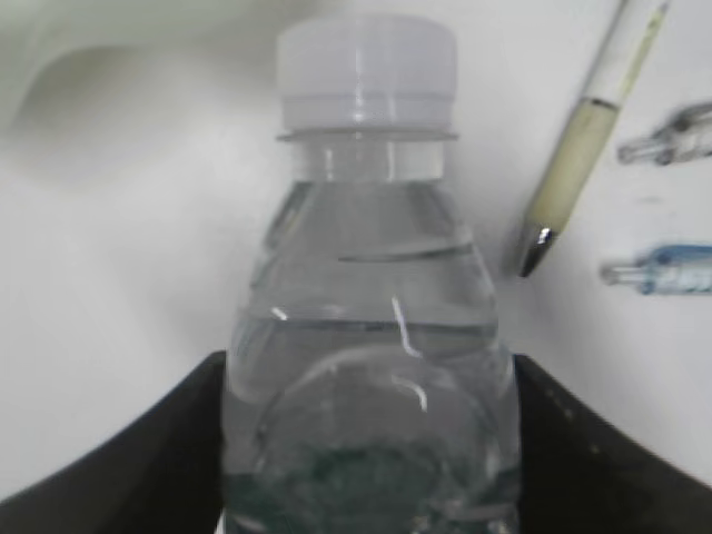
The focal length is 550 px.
The scene depth at the spot at (67, 98) is 0.159 meters.
The depth of the spot at (36, 452) is 0.179 meters.
Of the two, the spot at (699, 187) and the spot at (334, 438), the one nearest the camera is the spot at (334, 438).
Straight-line distance, the spot at (219, 238) to the spot at (334, 438): 0.093 meters.
